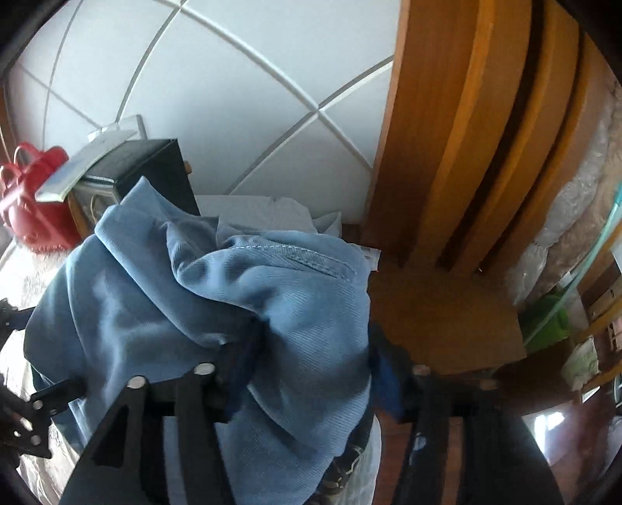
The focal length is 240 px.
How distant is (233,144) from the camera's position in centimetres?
47.9

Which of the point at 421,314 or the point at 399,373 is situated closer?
the point at 399,373

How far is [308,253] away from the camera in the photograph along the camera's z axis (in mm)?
115

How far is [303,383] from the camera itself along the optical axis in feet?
0.340

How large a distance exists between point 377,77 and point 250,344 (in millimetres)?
456

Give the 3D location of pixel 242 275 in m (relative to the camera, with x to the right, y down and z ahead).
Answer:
(-0.034, 0.005, 0.116)

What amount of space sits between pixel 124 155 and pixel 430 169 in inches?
20.94

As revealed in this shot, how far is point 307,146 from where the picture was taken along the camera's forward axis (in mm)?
472

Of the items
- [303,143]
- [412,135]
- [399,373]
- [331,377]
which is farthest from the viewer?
[303,143]

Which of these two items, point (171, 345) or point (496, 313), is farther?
point (496, 313)

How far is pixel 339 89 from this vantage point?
0.357 metres

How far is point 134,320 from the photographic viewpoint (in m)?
0.125

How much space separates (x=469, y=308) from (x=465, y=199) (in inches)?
12.54

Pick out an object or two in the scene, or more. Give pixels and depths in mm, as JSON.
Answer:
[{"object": "garment", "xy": [233, 302], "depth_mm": 118}]

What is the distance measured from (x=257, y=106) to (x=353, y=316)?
0.468 m

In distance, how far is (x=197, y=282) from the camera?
12.2 cm

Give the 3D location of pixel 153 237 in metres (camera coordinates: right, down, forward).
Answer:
(-0.112, -0.019, 0.143)

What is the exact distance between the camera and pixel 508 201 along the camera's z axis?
379mm
